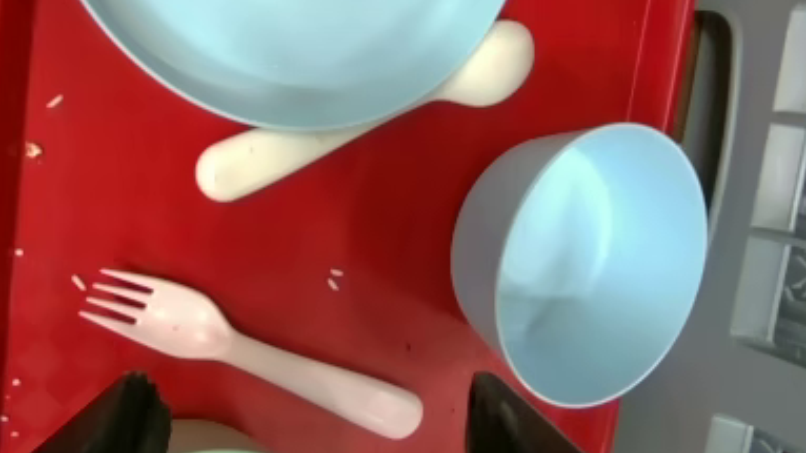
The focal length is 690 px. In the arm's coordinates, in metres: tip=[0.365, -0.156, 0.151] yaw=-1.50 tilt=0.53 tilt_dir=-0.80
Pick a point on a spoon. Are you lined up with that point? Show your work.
Spoon: at (262, 154)
Going straight down, the gripper lands at: (129, 208)
Offset right in the image ≈ 0.046 m
Offset up in the image ≈ 0.018 m
Image right, in the arm's axes = (cos(yaw), sin(yaw)) = (cos(-1.50), sin(-1.50)) = (0.071, -0.997)
Image up, in the arm's axes = (-sin(yaw), cos(yaw)) = (0.997, 0.071)
Move = offset right · image right + offset up · image up = 0.046 · (0.071, -0.997) + 0.018 · (0.997, 0.071) = (0.021, -0.045) m
Goal = tip + move = (0.365, -0.156) + (0.021, -0.045) = (0.386, -0.201) m
Distance to move = √(0.021² + (-0.045)²) = 0.050 m
Lined up (within 0.02 m)? 0.050 ≥ 0.02, so no
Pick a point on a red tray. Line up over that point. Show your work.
Red tray: at (97, 205)
Going straight down, the gripper lands at: (129, 208)
Offset right in the image ≈ -0.011 m
Offset up in the image ≈ 0.002 m
Image right, in the arm's axes = (cos(yaw), sin(yaw)) = (cos(-1.50), sin(-1.50)) = (0.071, -0.997)
Image up, in the arm's axes = (-sin(yaw), cos(yaw)) = (0.997, 0.071)
Move = offset right · image right + offset up · image up = -0.011 · (0.071, -0.997) + 0.002 · (0.997, 0.071) = (0.001, 0.011) m
Goal = tip + move = (0.365, -0.156) + (0.001, 0.011) = (0.366, -0.145) m
Distance to move = √(0.001² + 0.011²) = 0.011 m
Already lined up (within 0.02 m)? 0.011 < 0.02, so yes
